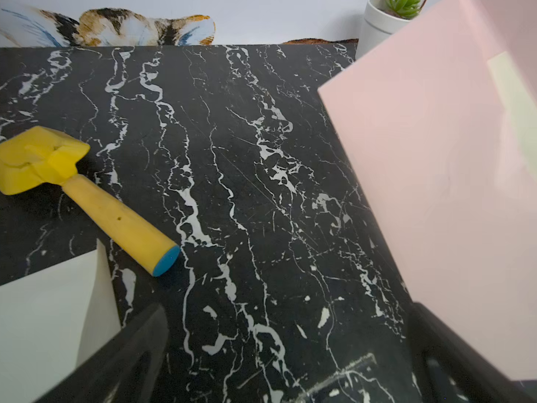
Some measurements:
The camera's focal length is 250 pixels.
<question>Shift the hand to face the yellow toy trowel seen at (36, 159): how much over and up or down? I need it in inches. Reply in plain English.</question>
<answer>Jog 7.9 inches to the left and 0.4 inches up.</answer>
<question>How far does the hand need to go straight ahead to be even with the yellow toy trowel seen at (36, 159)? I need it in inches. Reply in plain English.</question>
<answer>The yellow toy trowel seen at (36, 159): 4.7 inches.</answer>
